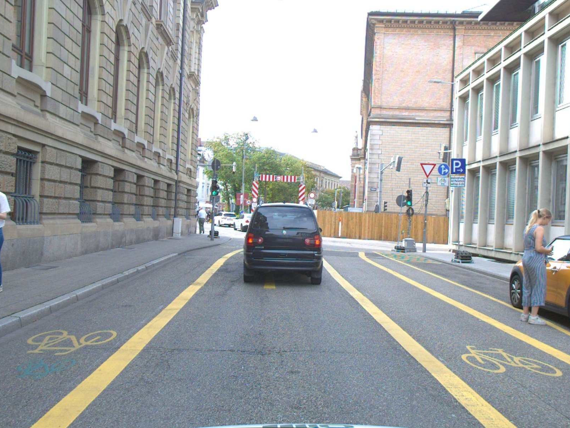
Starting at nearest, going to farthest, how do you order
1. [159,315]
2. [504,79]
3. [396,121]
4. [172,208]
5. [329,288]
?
[159,315], [329,288], [504,79], [172,208], [396,121]

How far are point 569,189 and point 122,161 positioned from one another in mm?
14804

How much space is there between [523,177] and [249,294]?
48.9 ft

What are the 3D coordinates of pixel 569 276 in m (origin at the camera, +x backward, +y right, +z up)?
(-9.06, 4.46, -0.93)

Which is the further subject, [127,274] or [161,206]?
[161,206]

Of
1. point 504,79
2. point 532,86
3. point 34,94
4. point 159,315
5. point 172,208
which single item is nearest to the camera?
point 159,315

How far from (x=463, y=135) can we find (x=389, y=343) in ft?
80.4

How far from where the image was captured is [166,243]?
2456 centimetres

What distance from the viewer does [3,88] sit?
11.3 meters

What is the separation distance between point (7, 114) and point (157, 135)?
16.4 m

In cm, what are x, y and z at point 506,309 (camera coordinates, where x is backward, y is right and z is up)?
(-1056, 404, -166)

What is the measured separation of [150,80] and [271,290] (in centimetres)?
1565

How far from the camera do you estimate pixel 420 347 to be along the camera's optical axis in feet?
22.9

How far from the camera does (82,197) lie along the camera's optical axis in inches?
689

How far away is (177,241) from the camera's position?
26.5m

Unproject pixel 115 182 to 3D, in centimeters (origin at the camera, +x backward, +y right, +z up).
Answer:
(-2084, -617, 111)

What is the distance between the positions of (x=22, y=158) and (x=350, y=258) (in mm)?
12177

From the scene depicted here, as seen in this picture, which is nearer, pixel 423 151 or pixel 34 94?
pixel 34 94

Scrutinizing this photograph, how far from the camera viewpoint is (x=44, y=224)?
13.5 meters

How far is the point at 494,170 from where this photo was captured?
2519cm

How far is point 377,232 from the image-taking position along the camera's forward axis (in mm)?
44161

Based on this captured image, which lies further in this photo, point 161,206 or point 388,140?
point 388,140

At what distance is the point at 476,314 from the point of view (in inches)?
383
